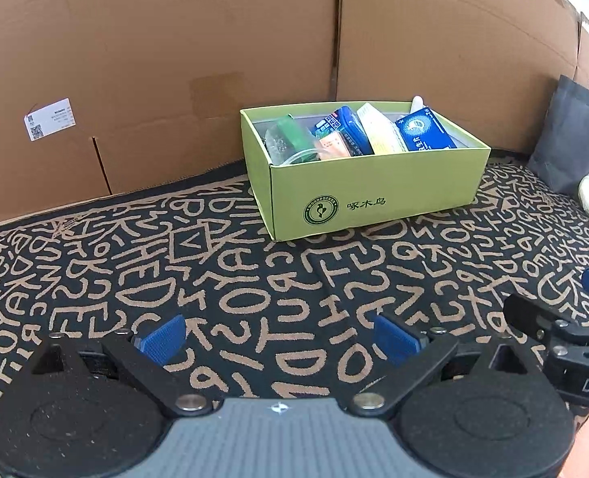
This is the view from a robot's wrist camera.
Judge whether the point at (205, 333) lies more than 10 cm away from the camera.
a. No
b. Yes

b

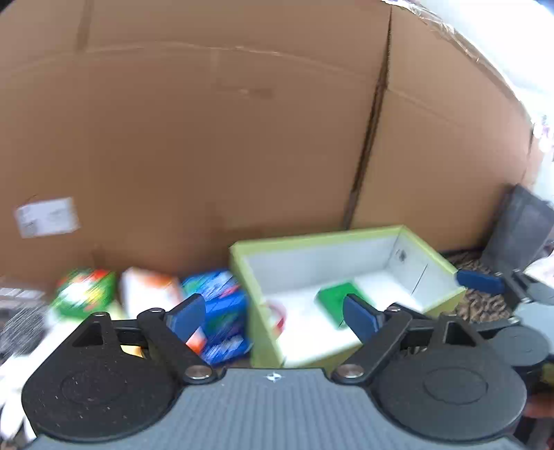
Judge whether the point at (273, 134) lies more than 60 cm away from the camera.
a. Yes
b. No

b

